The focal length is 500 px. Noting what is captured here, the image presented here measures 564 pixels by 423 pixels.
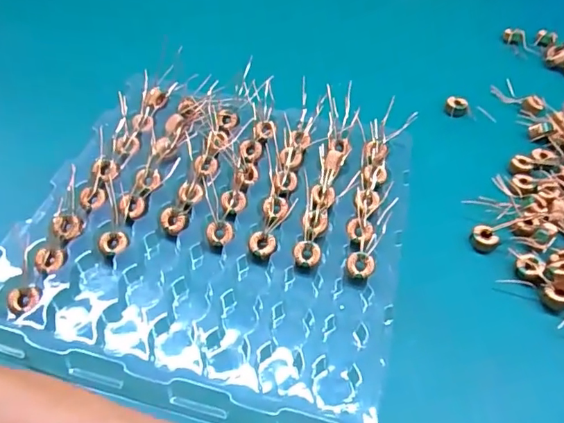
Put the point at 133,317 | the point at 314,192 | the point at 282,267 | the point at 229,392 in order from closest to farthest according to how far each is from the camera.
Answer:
1. the point at 229,392
2. the point at 133,317
3. the point at 282,267
4. the point at 314,192

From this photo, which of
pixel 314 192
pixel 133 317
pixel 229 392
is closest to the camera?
pixel 229 392

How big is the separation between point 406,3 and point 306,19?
241 millimetres

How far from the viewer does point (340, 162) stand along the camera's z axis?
439mm

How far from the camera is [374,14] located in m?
1.16

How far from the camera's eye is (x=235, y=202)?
41.3cm

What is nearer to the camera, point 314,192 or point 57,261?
point 57,261

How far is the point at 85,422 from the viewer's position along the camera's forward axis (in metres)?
0.26

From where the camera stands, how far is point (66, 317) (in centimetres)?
34.2

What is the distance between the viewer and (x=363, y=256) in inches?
15.02

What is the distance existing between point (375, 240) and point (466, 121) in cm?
20.0

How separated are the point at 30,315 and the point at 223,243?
5.61 inches

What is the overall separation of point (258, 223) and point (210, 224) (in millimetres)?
38

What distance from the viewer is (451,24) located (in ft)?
3.83

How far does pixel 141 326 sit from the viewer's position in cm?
34.3

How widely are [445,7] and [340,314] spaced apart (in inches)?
39.75

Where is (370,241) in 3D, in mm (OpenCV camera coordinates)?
(69, 23, 394)

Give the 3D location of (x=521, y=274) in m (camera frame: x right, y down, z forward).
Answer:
(0.187, 0.049, 0.393)

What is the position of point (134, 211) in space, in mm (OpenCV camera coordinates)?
(-120, -1, 404)

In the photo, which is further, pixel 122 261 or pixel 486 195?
pixel 486 195

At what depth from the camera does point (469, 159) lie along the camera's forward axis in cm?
46.7

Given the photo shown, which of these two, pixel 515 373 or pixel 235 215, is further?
pixel 235 215

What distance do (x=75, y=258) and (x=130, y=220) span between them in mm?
52
